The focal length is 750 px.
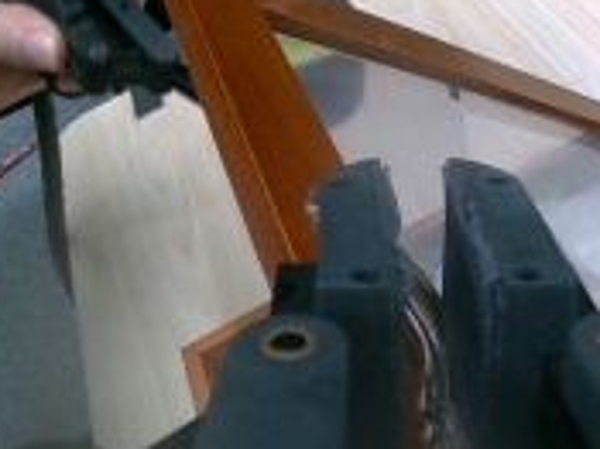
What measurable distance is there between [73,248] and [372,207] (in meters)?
0.387

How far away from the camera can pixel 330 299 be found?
0.264 feet

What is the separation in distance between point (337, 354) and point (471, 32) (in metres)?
0.401

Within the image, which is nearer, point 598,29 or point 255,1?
point 255,1

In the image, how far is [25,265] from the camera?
1529 millimetres

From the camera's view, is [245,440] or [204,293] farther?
[204,293]

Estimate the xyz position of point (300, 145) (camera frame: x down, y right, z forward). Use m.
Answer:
(-0.019, 0.000, 0.174)

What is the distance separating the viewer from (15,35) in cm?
26.8

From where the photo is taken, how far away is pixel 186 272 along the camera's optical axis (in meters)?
0.413

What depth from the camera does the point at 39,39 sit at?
25.9cm

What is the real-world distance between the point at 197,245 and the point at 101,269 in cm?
6.1

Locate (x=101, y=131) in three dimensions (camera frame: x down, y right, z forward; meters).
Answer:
(-0.064, -0.135, 0.516)

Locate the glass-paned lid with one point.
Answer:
(447, 131)

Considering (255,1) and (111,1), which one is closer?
(255,1)

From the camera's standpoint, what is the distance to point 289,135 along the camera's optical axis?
0.175m

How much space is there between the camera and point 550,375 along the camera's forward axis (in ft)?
0.259

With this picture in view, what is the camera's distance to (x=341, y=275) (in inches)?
3.25

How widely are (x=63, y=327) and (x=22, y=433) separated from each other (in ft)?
0.640
